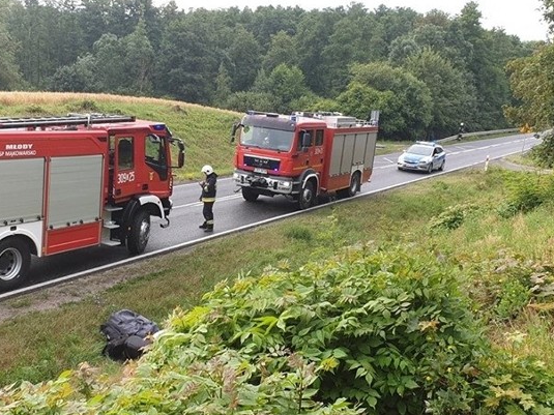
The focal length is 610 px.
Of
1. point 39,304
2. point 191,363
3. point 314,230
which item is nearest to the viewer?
point 191,363

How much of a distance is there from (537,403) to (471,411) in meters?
0.40

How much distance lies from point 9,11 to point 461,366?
81372 millimetres

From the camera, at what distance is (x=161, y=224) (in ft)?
43.3

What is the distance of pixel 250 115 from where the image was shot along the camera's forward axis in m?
17.2

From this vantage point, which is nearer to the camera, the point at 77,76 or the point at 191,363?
the point at 191,363

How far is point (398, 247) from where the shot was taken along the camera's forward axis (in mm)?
4546

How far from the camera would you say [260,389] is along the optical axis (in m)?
2.71

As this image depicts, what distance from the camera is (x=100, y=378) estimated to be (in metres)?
3.07

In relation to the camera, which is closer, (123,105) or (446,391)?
(446,391)

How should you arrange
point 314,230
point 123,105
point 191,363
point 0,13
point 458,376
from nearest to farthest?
point 191,363
point 458,376
point 314,230
point 123,105
point 0,13

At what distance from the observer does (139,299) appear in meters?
8.74

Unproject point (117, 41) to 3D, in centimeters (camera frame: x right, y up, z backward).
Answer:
(-1893, 1968, -7103)

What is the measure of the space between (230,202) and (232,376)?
50.4 ft

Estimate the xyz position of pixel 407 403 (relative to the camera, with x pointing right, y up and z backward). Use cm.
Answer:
(79, -119, -377)

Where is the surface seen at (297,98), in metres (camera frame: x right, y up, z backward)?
(2.43, 12.95, -72.73)

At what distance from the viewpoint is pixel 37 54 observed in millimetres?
73116

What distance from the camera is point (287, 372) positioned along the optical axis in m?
3.23

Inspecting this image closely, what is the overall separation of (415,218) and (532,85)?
8.22 m

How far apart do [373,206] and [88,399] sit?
50.8 feet

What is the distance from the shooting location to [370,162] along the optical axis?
20998 millimetres

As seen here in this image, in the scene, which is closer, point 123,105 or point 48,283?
point 48,283

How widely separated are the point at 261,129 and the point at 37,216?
8.51m
